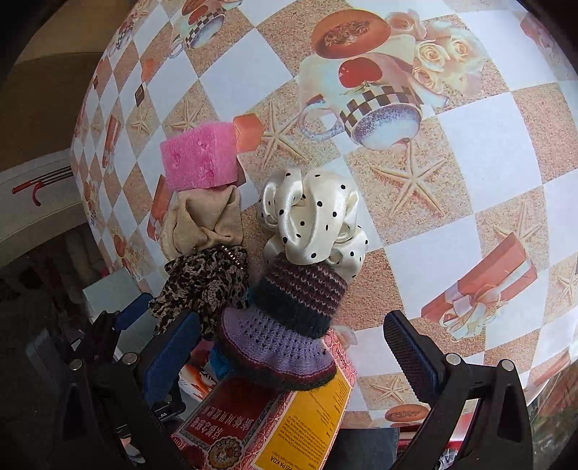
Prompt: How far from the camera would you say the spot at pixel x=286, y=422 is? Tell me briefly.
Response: The camera is 4.0 inches from the spot at pixel x=286, y=422.

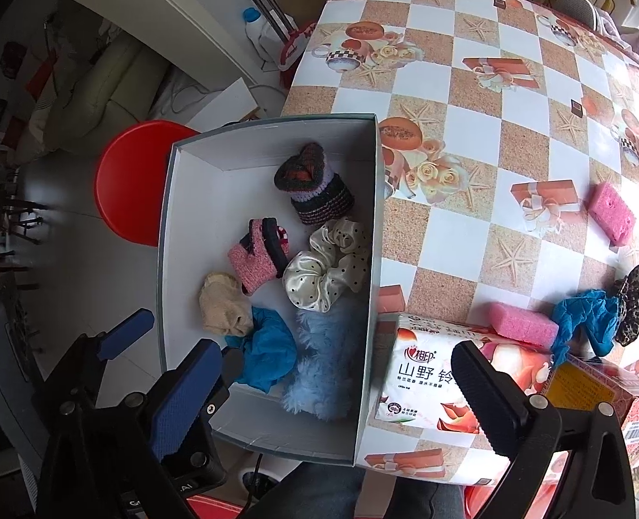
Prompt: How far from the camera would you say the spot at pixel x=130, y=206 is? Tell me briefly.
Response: The camera is 21.7 inches from the spot at pixel x=130, y=206.

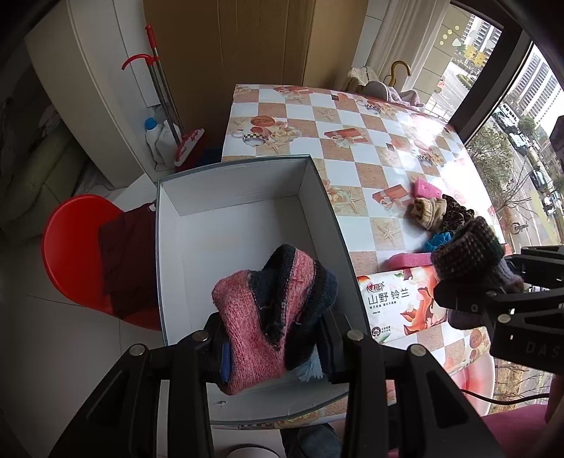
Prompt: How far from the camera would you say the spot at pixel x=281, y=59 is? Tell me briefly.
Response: The camera is 21.3 inches from the spot at pixel x=281, y=59.

